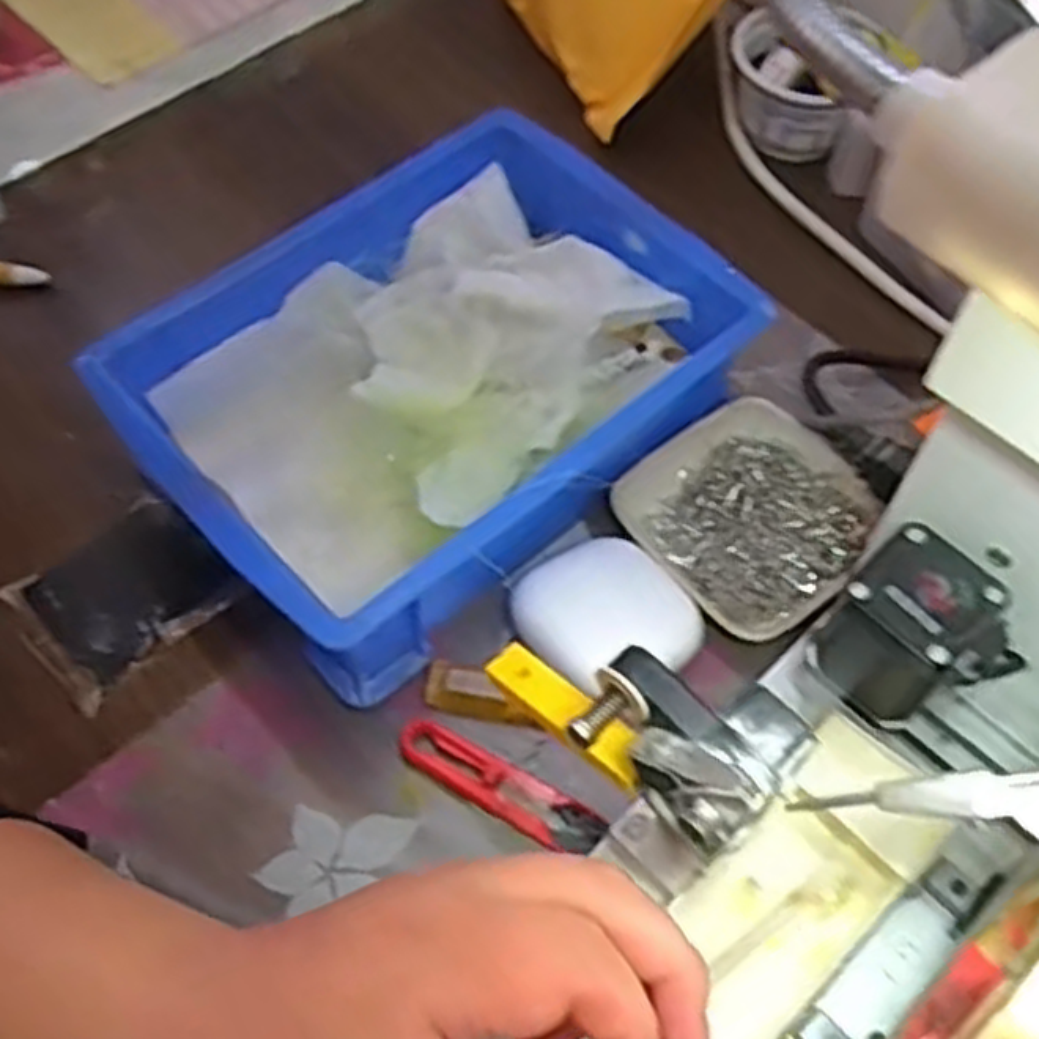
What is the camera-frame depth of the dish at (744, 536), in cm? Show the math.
Edges: (674, 435), (832, 598)
Physical span across the view ≈ 10.0 cm
Span in pixels = sqrt((832 - 674)^2 + (598 - 435)^2) = 227 px
Focal length ≈ 1100 px
Distance = focal length * physical span / span in pixels = 1100 * 10.0 / 227 = 48.5 cm
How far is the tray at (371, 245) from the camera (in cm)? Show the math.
Edges: (211, 545), (628, 186)
Physical span across the view ≈ 24.8 cm
Span in pixels = sqrt((628 - 211)^2 + (545 - 186)^2) = 550 px
Distance = focal length * physical span / span in pixels = 1100 * 24.8 / 550 = 49.6 cm
